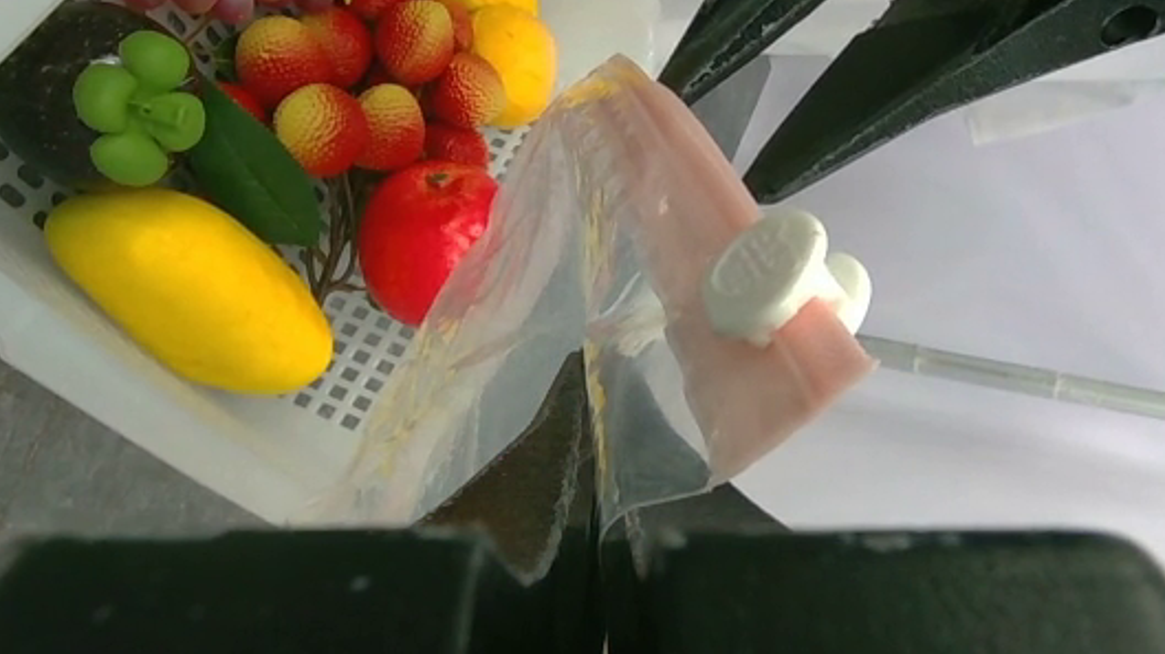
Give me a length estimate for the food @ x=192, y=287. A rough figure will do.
11 centimetres

